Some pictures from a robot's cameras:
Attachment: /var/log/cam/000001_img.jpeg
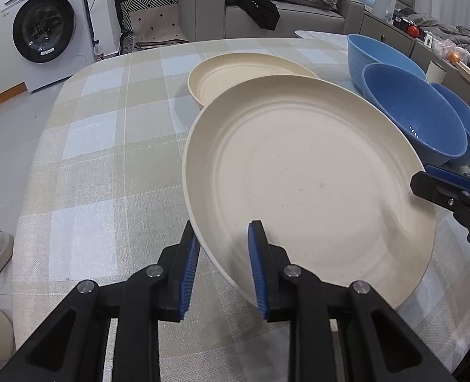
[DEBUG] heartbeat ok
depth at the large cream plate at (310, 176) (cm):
17.7
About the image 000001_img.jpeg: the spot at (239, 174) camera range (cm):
16.8
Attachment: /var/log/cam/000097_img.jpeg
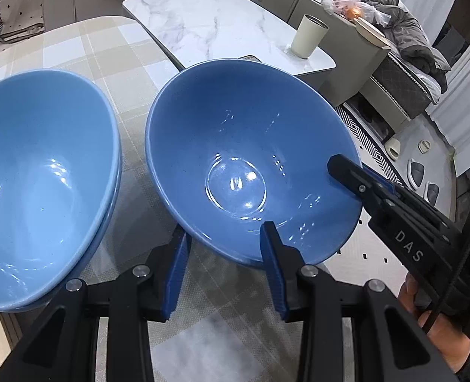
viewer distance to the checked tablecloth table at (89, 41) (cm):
33.5
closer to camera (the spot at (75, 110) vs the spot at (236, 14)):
spot at (75, 110)
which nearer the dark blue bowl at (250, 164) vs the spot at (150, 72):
dark blue bowl at (250, 164)
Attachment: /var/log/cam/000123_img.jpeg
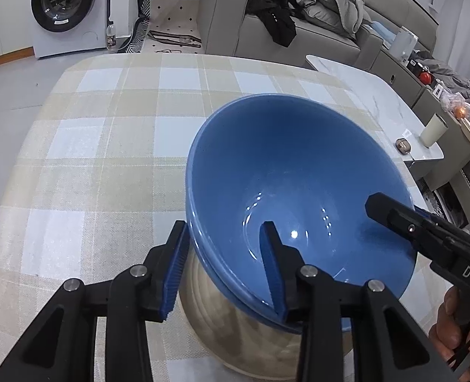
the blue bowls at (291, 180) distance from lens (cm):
21.7
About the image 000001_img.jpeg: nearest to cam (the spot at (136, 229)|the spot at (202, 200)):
spot at (202, 200)
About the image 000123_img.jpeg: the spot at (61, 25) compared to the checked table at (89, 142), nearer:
checked table at (89, 142)
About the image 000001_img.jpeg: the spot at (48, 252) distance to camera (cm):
18.3
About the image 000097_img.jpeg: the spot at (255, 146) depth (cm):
22.4
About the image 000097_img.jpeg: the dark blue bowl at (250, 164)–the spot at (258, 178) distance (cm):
1.5
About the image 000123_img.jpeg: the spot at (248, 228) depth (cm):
19.5
